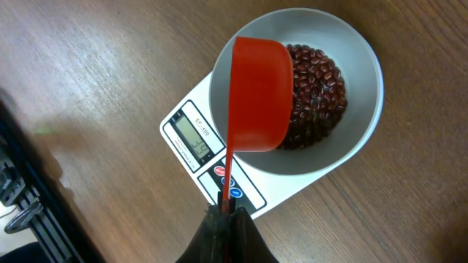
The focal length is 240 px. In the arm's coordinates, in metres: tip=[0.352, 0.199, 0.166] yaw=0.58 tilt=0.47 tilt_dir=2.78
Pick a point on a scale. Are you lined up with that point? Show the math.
Scale: at (262, 188)
Where the gripper would land: (265, 171)
Gap right in the picture: about -0.013 m
Gap up in the picture: about -0.033 m
Picture right, in the arm's axes = (cos(yaw), sin(yaw)) = (cos(0.58), sin(0.58)) = (0.836, 0.548)
Picture up, in the arm's axes = (-sin(yaw), cos(yaw)) = (-0.548, 0.836)
Move = gap right * picture right + gap up * picture up = -0.013 * (0.836, 0.548) + (-0.033) * (-0.548, 0.836) = (0.007, -0.035) m
New position = tip + move = (0.352, 0.199) + (0.007, -0.035) = (0.359, 0.164) m
Length of the move = sqrt(0.007^2 + (-0.035)^2) = 0.036 m
Lined up (within 0.02 m)? 0.036 >= 0.02, so no
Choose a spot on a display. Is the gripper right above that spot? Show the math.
Display: at (189, 132)
Where the gripper would land: (265, 171)
Gap right in the picture: about -0.099 m
Gap up in the picture: about 0.023 m
Picture right, in the arm's axes = (cos(yaw), sin(yaw)) = (cos(0.58), sin(0.58)) = (0.836, 0.548)
Picture up, in the arm's axes = (-sin(yaw), cos(yaw)) = (-0.548, 0.836)
Move = gap right * picture right + gap up * picture up = -0.099 * (0.836, 0.548) + 0.023 * (-0.548, 0.836) = (-0.095, -0.035) m
New position = tip + move = (0.352, 0.199) + (-0.095, -0.035) = (0.257, 0.164) m
Length of the move = sqrt((-0.095)^2 + (-0.035)^2) = 0.101 m
Lined up (within 0.02 m)? 0.101 >= 0.02, so no
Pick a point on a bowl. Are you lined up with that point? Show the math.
Bowl: at (308, 26)
Where the gripper would land: (265, 171)
Gap right in the picture: about 0.029 m
Gap up in the picture: about 0.109 m
Picture right, in the arm's axes = (cos(yaw), sin(yaw)) = (cos(0.58), sin(0.58)) = (0.836, 0.548)
Picture up, in the arm's axes = (-sin(yaw), cos(yaw)) = (-0.548, 0.836)
Move = gap right * picture right + gap up * picture up = 0.029 * (0.836, 0.548) + 0.109 * (-0.548, 0.836) = (-0.035, 0.107) m
New position = tip + move = (0.352, 0.199) + (-0.035, 0.107) = (0.317, 0.306) m
Length of the move = sqrt((-0.035)^2 + 0.107^2) = 0.113 m
Lined up (within 0.02 m)? 0.113 >= 0.02, so no
